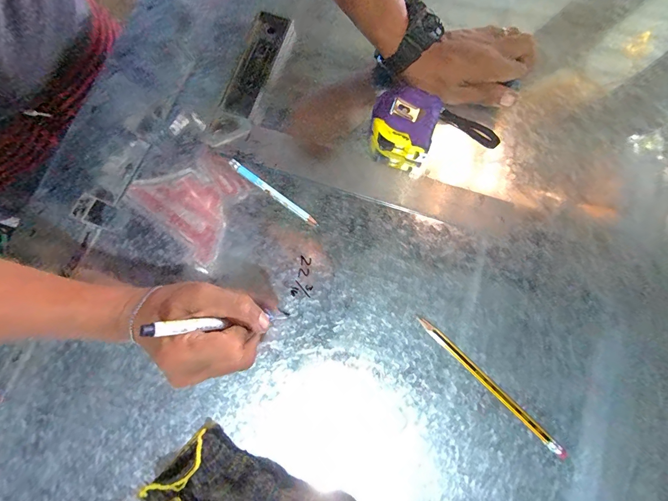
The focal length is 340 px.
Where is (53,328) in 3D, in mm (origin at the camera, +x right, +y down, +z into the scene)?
(-232, 64, 293)

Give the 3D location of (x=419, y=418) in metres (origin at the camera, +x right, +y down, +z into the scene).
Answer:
(0.083, 0.162, 0.331)

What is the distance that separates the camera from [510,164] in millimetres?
370

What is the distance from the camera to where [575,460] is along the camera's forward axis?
0.317 metres

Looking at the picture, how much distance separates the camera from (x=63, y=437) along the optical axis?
33.5 cm

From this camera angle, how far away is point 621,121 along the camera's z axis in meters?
0.376

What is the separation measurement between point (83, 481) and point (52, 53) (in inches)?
19.48

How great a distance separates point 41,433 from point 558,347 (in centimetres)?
50.6

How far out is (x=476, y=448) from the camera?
325 mm

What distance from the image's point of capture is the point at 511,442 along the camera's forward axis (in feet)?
1.058

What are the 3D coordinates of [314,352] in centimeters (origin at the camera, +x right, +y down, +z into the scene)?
(-1.9, 10.1, 34.3)

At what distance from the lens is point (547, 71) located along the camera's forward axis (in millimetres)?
391

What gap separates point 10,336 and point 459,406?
39.5 centimetres

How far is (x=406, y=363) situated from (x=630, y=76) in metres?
0.434

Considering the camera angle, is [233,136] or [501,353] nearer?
[501,353]

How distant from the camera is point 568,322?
1.118 ft

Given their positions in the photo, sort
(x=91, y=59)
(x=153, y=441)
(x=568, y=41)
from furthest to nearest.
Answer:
(x=91, y=59) > (x=568, y=41) > (x=153, y=441)

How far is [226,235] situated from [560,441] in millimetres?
387

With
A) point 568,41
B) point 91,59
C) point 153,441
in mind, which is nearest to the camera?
point 153,441

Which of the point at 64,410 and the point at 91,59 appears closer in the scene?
the point at 64,410

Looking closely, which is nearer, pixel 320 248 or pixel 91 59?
pixel 320 248

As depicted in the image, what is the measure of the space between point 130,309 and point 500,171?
0.391 meters

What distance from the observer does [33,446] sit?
334 millimetres
